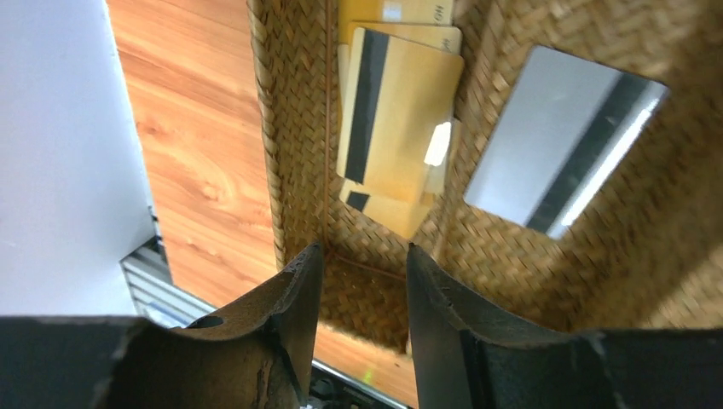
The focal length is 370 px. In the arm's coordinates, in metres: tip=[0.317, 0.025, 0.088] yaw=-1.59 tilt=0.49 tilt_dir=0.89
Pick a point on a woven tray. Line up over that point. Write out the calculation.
Woven tray: pixel (631, 272)
Spot straight below the gripper: (415, 173)
Error right in the picture: about 0.108 m
Error up in the picture: about -0.016 m
Picture right, in the arm's axes = (cos(yaw), sin(yaw)) = (cos(-1.59), sin(-1.59)) = (-0.019, -1.000)
Picture up, in the arm's axes = (-sin(yaw), cos(yaw)) = (1.000, -0.019)
Move = error right * picture right + error up * picture up = 0.108 * (-0.019, -1.000) + (-0.016) * (1.000, -0.019) = (-0.018, -0.108) m
Target = tip + move = (0.317, 0.025) + (-0.018, -0.108) = (0.299, -0.083) m
Length of the move = sqrt((-0.018)^2 + (-0.108)^2) = 0.109 m
Lined up before moving (within 0.02 m)? 0.109 >= 0.02, so no
